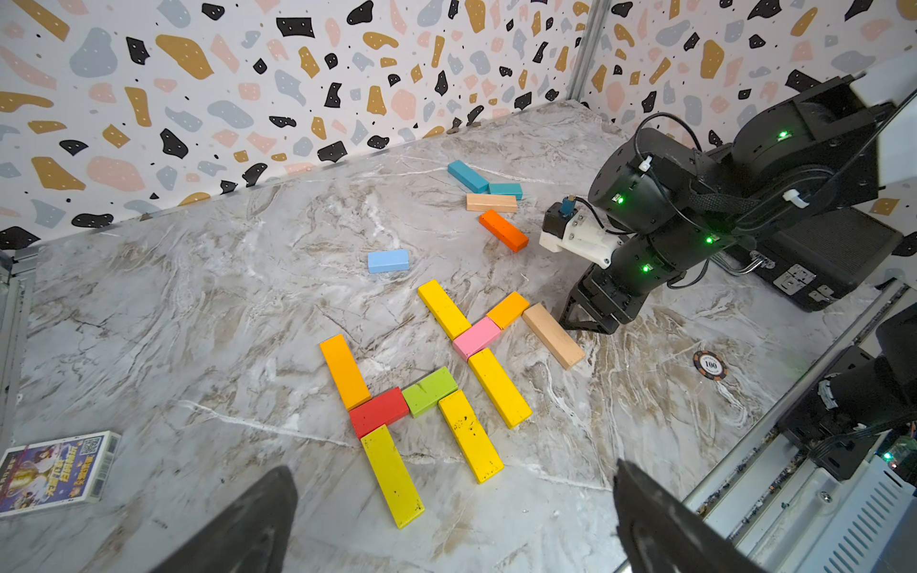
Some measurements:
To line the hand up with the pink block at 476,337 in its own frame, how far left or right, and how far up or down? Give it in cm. 3.0 cm right, 13.9 cm down
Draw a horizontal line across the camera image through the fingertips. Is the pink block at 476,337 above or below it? above
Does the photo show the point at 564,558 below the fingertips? yes
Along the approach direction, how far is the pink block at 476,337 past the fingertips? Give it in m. 0.283 m
